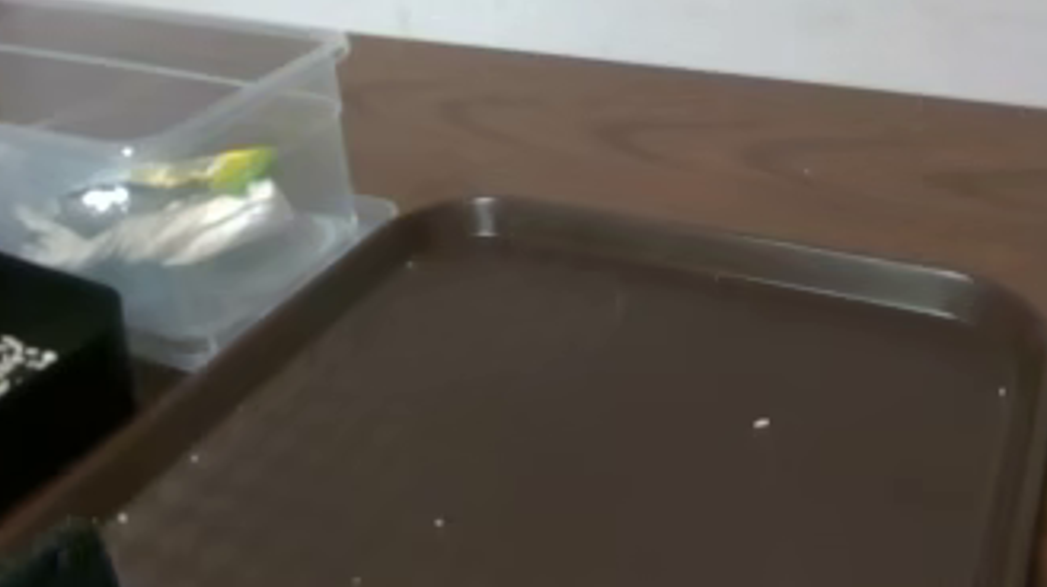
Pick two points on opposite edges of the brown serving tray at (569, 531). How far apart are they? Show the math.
True span ≈ 32.4 cm
Opposite edges: (46, 502), (1039, 502)
Apparent span = 1039 - 46 = 993 px
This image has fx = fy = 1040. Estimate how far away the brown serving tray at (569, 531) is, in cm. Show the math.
Depth = focal length · true span / apparent span = 1040 · 32.4 / 993 = 33.9 cm
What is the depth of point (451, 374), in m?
0.406
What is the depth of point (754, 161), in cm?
55.0
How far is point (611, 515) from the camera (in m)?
0.334
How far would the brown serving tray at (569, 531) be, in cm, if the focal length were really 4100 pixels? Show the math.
Depth = focal length · true span / apparent span = 4100 · 32.4 / 993 = 133.8 cm
